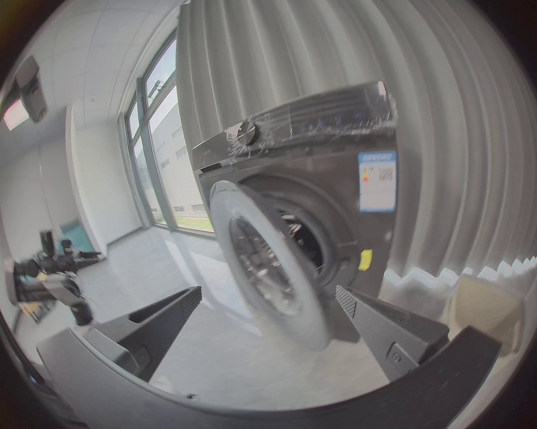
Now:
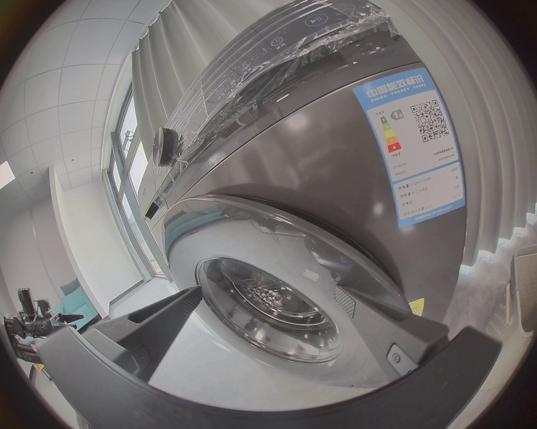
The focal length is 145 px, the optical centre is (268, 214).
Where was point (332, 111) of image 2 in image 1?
[347, 159]
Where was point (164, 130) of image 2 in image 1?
[254, 124]
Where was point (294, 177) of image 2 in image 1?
[323, 179]
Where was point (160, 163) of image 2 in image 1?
[247, 145]
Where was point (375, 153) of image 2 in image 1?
[357, 180]
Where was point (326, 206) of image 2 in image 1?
[332, 194]
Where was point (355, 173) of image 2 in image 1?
[347, 185]
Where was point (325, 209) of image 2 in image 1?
[332, 195]
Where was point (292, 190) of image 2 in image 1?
[321, 184]
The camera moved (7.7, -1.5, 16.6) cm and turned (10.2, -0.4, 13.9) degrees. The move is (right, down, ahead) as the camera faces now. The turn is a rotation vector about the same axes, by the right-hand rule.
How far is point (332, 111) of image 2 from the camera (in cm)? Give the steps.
In image 1: (347, 159)
Lens distortion: too large to triangulate
Depth by eye ≈ 8.4 cm
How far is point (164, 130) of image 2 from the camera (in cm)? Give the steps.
In image 1: (254, 124)
Lens distortion: too large to triangulate
Depth by eye ≈ 16.0 cm
